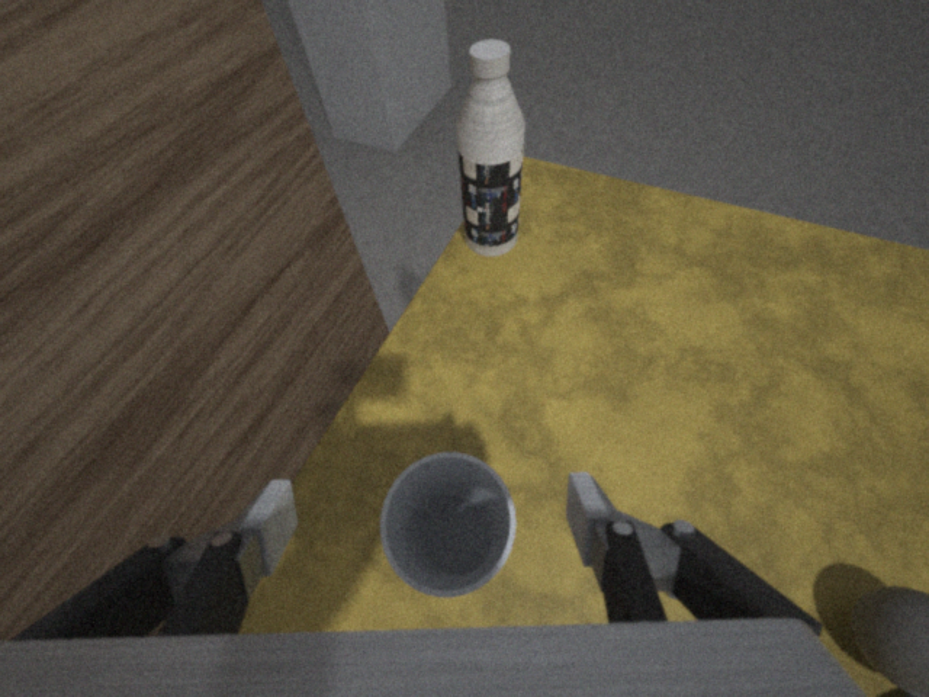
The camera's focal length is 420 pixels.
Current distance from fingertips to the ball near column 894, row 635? approximately 30 cm
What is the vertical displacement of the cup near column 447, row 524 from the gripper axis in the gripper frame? down 14 cm
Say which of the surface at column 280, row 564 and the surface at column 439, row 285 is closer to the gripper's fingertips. the surface at column 280, row 564
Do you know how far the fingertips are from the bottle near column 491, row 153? approximately 31 cm
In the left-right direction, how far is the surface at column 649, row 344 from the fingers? right 19 cm
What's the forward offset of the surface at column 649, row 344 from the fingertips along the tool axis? approximately 26 cm
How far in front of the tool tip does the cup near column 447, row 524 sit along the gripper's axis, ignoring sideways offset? approximately 15 cm
